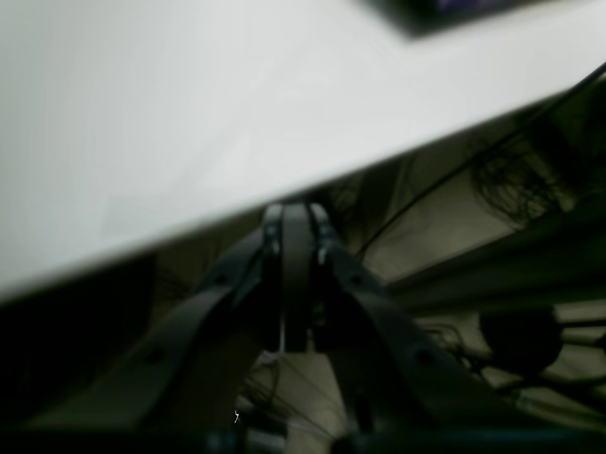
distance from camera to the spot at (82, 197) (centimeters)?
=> 15.1 centimeters
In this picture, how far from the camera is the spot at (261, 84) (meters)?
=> 0.179 meters
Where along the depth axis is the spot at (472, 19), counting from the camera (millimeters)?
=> 213 millimeters
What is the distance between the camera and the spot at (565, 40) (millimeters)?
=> 223 millimeters
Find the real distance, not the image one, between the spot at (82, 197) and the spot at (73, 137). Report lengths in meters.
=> 0.030 meters
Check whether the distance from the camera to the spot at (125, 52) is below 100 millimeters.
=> no
